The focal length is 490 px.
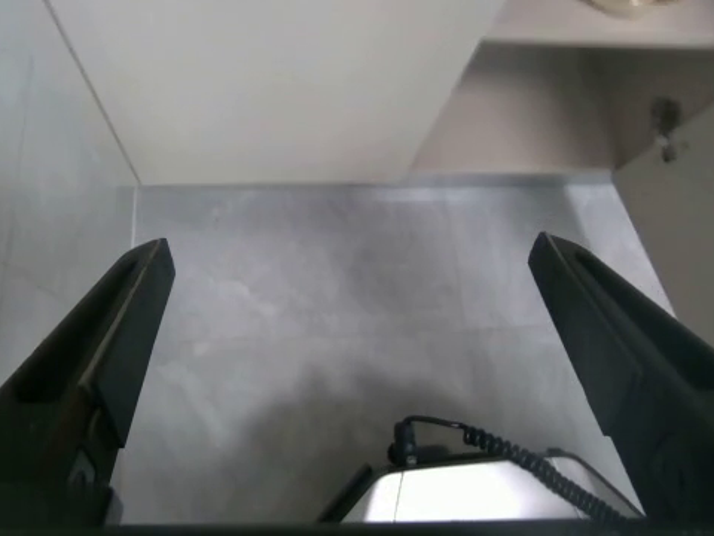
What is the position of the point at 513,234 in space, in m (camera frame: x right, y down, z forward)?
(0.265, -0.057, 0.854)

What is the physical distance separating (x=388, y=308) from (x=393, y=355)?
72mm

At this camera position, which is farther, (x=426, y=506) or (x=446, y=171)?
(x=446, y=171)

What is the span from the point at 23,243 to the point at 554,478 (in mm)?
565

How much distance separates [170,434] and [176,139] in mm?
398

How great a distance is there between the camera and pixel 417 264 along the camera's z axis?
2.643 feet

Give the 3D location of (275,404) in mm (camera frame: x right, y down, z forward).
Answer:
(-118, 197, 701)

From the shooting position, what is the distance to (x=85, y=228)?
0.55 m

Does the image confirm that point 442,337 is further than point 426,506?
Yes

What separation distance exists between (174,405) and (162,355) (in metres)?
0.07

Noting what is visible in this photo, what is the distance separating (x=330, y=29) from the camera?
427 millimetres

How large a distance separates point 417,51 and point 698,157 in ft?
1.37

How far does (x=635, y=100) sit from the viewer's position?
0.74 metres

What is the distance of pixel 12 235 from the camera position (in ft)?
1.33

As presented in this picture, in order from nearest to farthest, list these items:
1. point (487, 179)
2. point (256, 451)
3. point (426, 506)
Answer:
point (426, 506)
point (256, 451)
point (487, 179)

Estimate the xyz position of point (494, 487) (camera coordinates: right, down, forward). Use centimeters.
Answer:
(13.8, 22.2, 50.3)

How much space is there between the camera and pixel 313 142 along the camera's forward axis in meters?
0.60

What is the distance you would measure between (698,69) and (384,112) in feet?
1.33

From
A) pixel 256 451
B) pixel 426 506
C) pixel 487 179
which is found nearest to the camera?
pixel 426 506

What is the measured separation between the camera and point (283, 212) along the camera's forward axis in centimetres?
78.6

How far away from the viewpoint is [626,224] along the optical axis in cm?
89.5

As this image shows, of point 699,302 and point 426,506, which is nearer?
point 426,506

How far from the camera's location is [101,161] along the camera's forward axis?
1.894 feet
